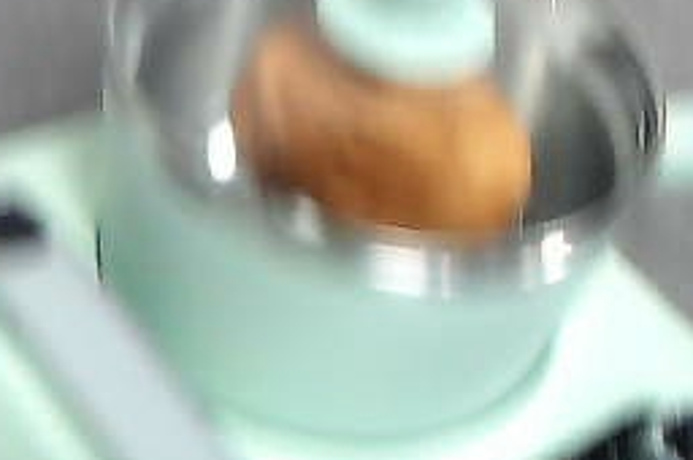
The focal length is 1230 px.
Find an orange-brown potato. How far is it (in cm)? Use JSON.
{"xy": [383, 131], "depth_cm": 33.1}
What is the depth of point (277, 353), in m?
0.325
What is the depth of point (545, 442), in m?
0.380
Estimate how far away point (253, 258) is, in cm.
30.1
